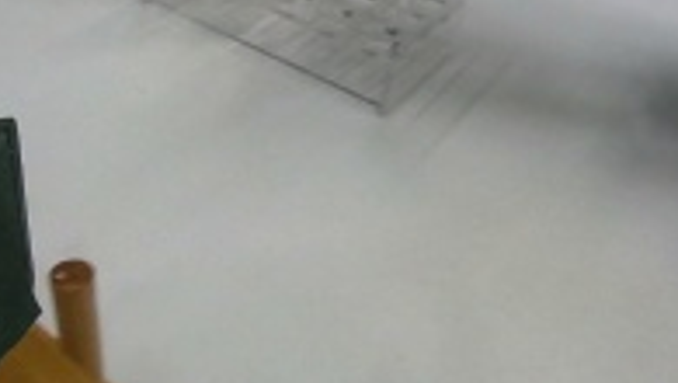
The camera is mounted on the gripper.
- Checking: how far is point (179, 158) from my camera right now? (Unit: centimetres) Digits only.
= 31.7
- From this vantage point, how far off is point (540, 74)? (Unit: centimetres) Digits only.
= 40.6
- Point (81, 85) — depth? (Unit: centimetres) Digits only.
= 34.4
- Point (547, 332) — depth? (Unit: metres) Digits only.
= 0.277
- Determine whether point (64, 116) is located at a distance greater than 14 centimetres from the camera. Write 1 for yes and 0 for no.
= 1
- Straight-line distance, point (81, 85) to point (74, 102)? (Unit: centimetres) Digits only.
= 1.4
